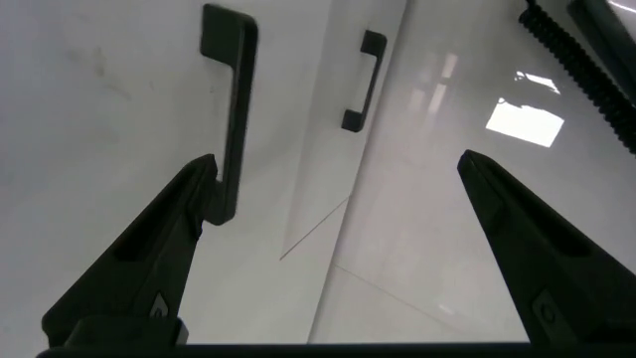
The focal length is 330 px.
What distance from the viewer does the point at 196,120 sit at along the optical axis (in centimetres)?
16.1

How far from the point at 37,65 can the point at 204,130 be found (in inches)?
2.95

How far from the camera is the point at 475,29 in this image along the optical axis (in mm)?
420

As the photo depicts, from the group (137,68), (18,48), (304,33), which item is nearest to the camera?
(18,48)

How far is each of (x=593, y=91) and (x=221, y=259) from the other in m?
0.37

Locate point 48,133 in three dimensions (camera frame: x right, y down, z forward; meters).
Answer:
(-0.089, -0.016, 0.108)

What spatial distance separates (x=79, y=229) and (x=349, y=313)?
2.144 ft

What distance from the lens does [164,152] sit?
15.2 centimetres

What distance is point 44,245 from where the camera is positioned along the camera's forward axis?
12.0 cm

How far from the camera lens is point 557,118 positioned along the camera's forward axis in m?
0.42

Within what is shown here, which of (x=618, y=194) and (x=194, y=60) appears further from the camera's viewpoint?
(x=618, y=194)

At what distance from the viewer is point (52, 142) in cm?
11.0

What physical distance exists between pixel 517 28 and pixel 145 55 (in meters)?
0.44

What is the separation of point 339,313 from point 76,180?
0.67 meters

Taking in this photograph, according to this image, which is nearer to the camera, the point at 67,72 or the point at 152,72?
the point at 67,72

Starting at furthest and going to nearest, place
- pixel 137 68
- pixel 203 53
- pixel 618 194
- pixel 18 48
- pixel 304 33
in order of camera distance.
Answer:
pixel 618 194, pixel 304 33, pixel 203 53, pixel 137 68, pixel 18 48

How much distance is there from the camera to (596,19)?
0.24 metres

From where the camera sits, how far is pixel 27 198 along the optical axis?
110 millimetres

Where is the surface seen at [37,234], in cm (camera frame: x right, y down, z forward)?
(-10.0, 1.8, 11.7)

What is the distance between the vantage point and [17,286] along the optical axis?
0.12 metres

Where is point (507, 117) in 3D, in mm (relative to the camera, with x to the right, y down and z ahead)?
(256, -88, 440)

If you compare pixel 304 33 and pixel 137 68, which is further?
pixel 304 33

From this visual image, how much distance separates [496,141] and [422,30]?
0.18 metres
